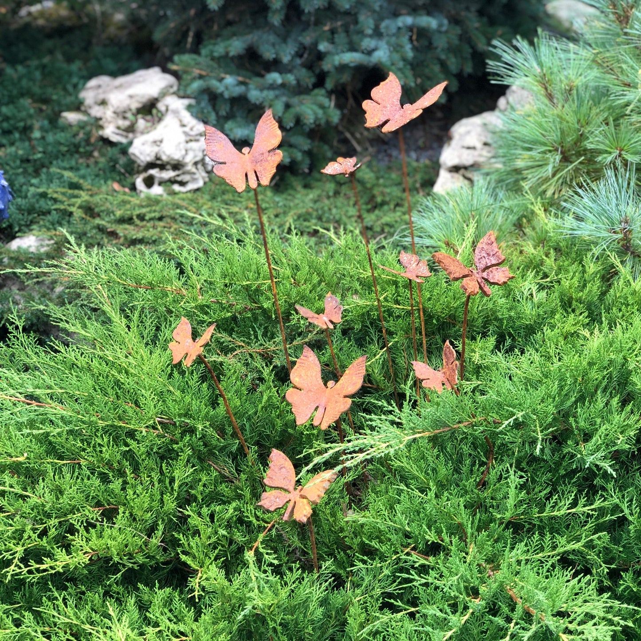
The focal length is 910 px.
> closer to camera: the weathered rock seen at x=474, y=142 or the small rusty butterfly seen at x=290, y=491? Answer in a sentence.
The small rusty butterfly is nearer.
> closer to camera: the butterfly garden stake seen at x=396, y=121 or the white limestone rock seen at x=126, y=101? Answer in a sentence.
The butterfly garden stake is nearer.
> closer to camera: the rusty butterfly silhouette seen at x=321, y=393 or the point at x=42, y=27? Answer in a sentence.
The rusty butterfly silhouette seen at x=321, y=393 is nearer.
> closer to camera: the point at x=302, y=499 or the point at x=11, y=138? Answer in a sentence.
The point at x=302, y=499 is nearer.
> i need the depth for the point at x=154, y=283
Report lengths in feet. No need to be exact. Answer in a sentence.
I'd estimate 5 feet.
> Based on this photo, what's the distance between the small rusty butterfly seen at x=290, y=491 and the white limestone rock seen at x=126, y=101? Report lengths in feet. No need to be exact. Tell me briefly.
roughly 6 feet
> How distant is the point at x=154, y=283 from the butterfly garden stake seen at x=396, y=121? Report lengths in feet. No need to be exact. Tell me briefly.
roughly 2 feet
